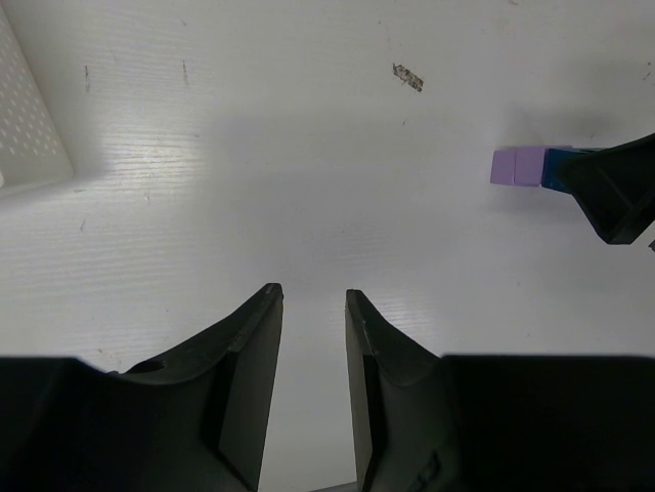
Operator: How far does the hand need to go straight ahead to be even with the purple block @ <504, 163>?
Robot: 20.3 cm.
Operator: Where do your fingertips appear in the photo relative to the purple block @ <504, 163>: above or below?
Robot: Below.
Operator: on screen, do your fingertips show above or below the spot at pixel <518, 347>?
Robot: Above.
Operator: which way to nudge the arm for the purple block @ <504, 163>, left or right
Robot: Right.
